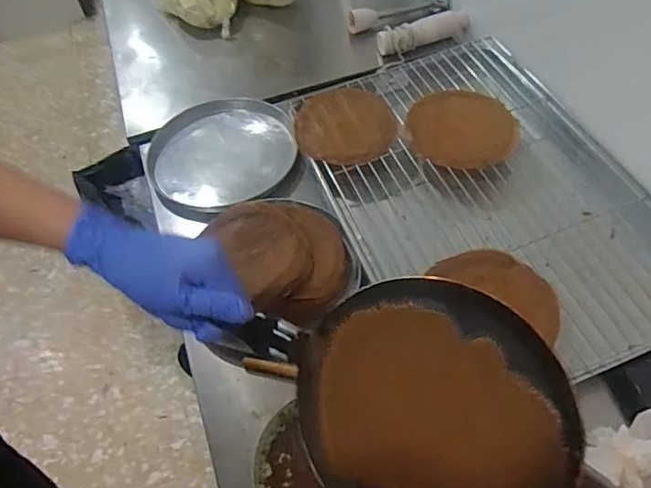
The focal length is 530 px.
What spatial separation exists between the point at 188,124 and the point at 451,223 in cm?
49.6

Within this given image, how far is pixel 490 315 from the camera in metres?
0.329

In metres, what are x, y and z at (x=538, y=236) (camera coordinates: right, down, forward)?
(0.287, -0.011, 0.719)

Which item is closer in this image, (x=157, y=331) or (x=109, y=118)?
(x=157, y=331)

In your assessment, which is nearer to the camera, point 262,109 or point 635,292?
point 635,292

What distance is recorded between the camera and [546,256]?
29.00 inches

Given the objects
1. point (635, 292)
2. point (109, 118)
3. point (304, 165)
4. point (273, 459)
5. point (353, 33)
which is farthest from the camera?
point (109, 118)

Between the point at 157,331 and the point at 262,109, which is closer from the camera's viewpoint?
the point at 262,109

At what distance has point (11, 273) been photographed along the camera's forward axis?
165.6cm

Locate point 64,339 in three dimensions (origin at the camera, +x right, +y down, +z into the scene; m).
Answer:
(-0.764, 0.281, 1.544)

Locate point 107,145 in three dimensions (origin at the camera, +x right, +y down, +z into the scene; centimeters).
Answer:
(-83.6, -37.9, 202.5)

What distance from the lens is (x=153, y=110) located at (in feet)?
3.338

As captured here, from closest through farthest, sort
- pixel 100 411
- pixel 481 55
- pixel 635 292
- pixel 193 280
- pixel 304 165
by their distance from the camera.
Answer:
pixel 193 280 → pixel 635 292 → pixel 304 165 → pixel 481 55 → pixel 100 411

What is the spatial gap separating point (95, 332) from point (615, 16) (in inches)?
57.67

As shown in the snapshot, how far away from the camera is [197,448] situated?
1.345 metres

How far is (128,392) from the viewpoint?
144.1 cm

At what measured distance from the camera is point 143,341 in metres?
1.518

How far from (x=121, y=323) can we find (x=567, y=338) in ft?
4.172

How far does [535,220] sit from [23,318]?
4.845 feet

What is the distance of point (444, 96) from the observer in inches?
34.50

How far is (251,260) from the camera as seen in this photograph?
710 millimetres

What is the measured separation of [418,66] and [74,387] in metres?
1.234

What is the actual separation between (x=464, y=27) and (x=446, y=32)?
34 millimetres
